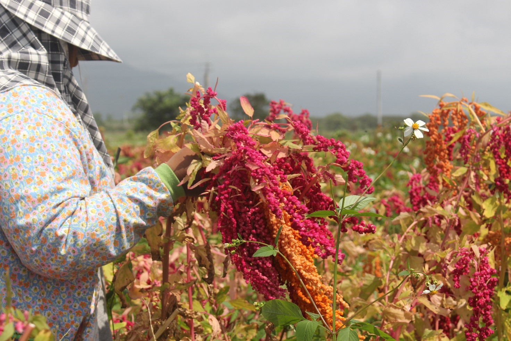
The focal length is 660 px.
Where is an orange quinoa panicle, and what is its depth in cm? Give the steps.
Position in the image: (304, 269)
Endpoints: (265, 206), (336, 327)
Apparent size = sqrt((336 - 265)^2 + (327 - 206)^2) = 140 px
Actual size: about 32.1 cm
Distance from the camera = focal length * actual size / apparent size = 660 * 32.1 / 140 = 151.3 cm
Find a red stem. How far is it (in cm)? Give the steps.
Position in the image: (165, 270)
Endpoints: (163, 319), (168, 218)
Apparent size = sqrt((168 - 163)^2 + (319 - 218)^2) = 101 px
Actual size: about 29.9 cm
Distance from the camera = focal length * actual size / apparent size = 660 * 29.9 / 101 = 195.4 cm
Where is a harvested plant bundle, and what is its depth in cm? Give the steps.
Position in the image: (266, 188)
Endpoints: (188, 75), (345, 307)
Apparent size = sqrt((345 - 188)^2 + (307 - 75)^2) = 280 px
Actual size: about 66.1 cm
Distance from the camera = focal length * actual size / apparent size = 660 * 66.1 / 280 = 155.8 cm
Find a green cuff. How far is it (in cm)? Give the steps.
Position in the image: (170, 181)
Endpoints: (160, 165), (180, 197)
Apparent size = sqrt((180 - 160)^2 + (197 - 165)^2) = 38 px
Actual size: about 9.5 cm
Distance from the camera = focal length * actual size / apparent size = 660 * 9.5 / 38 = 165.0 cm
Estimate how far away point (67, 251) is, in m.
1.51
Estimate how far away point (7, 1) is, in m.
1.66
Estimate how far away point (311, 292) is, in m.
1.52
